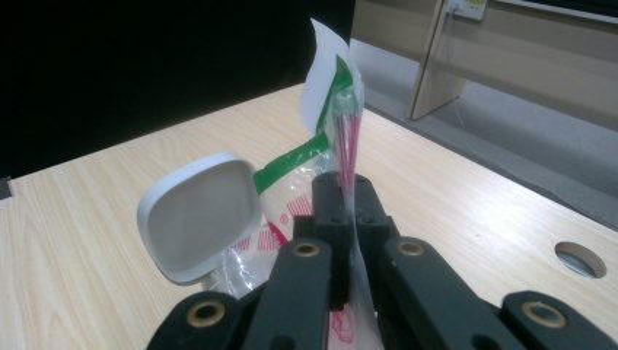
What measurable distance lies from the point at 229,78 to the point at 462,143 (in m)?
1.347

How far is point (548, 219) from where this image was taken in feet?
1.318

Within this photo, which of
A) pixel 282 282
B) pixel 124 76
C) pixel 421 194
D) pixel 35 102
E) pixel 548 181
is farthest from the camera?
pixel 548 181

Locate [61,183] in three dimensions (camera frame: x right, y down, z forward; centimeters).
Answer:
(-32.5, 1.0, 41.4)

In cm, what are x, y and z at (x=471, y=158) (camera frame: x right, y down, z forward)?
(85.5, -8.8, 165.5)

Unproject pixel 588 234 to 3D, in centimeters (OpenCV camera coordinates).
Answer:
(34.4, 7.3, 38.7)

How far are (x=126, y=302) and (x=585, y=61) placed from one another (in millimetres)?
1651

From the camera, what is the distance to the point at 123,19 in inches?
27.32

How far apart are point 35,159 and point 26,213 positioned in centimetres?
43.1

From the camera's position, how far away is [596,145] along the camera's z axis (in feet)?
5.861

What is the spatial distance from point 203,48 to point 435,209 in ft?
2.486

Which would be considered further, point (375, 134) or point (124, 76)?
point (124, 76)

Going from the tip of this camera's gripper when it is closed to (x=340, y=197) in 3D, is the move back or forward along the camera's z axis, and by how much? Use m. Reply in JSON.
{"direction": "back", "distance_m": 0.019}

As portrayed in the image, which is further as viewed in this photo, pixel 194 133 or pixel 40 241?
pixel 194 133

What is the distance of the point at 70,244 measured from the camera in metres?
0.343

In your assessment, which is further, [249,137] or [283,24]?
[283,24]

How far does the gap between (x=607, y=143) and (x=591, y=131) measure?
0.407 feet

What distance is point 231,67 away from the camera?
3.200 ft

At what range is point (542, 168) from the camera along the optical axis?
161.1 centimetres

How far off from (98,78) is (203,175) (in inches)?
28.26

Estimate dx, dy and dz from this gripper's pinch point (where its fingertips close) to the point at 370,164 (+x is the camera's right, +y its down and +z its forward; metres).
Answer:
(0.084, -0.023, 0.360)

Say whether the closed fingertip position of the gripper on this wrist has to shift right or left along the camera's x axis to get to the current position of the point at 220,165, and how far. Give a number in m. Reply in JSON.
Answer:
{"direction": "left", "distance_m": 0.058}

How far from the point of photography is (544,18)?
1252mm

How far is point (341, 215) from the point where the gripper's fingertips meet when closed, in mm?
28

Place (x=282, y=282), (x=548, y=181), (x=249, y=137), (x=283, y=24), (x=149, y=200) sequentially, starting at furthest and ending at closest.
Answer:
(x=548, y=181) → (x=283, y=24) → (x=249, y=137) → (x=149, y=200) → (x=282, y=282)

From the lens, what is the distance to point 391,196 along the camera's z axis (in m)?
0.423

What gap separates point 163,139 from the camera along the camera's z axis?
1.640 ft
